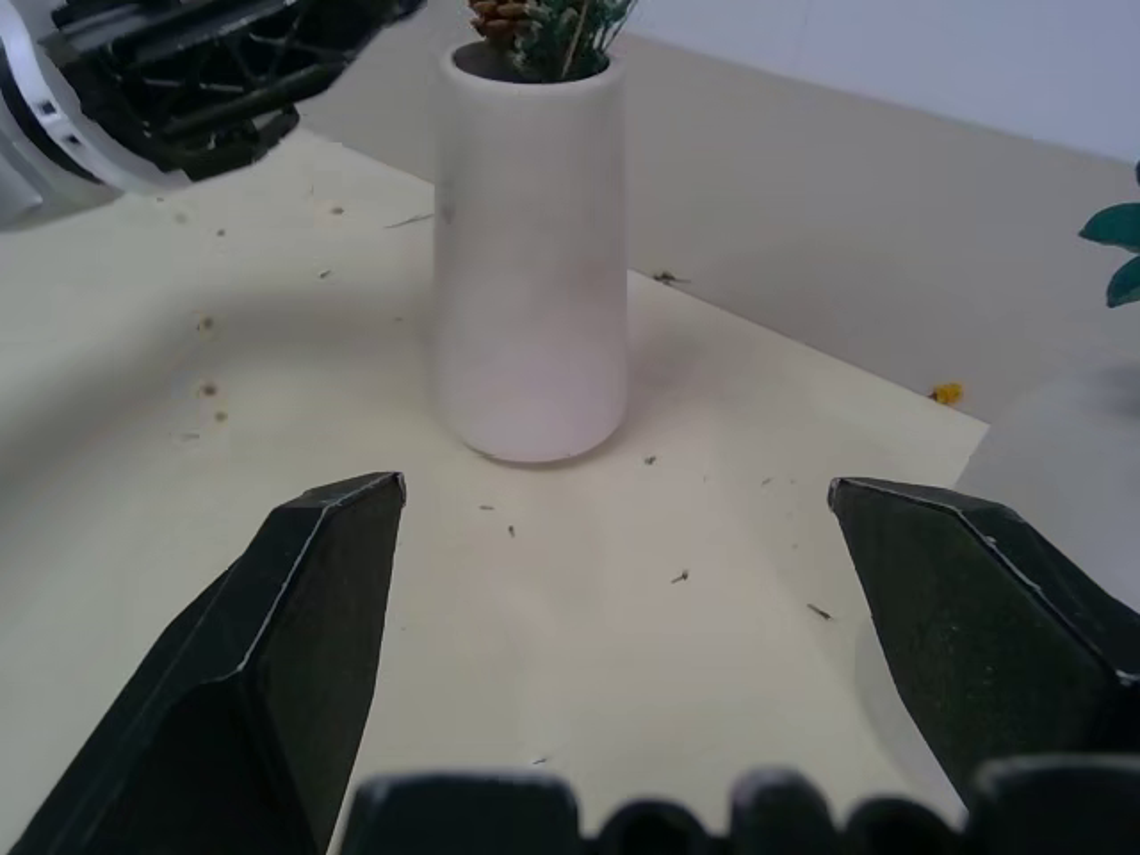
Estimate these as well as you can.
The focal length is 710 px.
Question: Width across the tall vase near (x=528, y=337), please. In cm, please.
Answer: ~6.4 cm

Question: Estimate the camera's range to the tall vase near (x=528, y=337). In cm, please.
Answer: ~24.4 cm

